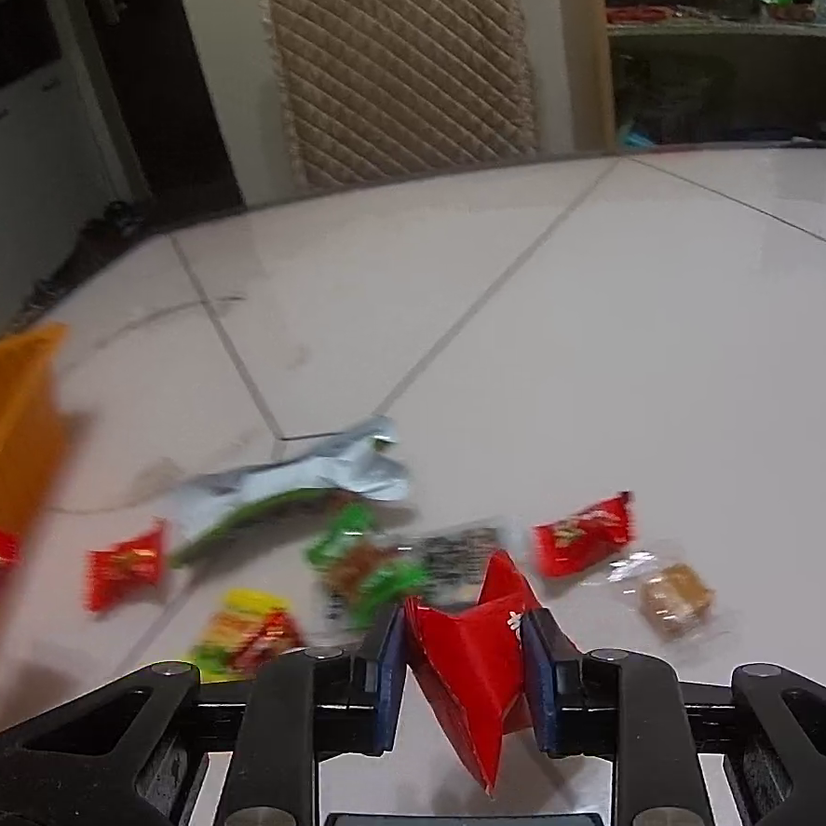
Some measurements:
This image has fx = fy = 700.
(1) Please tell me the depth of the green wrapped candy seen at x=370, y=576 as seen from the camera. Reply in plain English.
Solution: I'd estimate 9.4 inches.
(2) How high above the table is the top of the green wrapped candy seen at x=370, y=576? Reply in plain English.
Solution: It reaches 1.6 inches.
